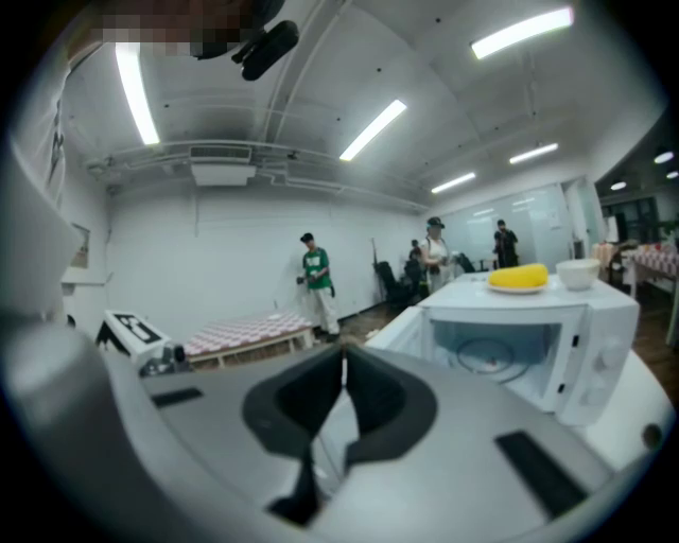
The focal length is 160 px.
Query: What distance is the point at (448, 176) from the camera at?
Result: Looks like 4104 mm.
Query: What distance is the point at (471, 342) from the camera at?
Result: Looks like 427 mm.
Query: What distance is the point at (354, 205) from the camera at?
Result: Looks like 3945 mm.
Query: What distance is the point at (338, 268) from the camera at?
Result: Looks like 3475 mm.
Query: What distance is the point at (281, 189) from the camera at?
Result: Looks like 3013 mm.
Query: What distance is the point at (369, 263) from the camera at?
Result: Looks like 3945 mm.
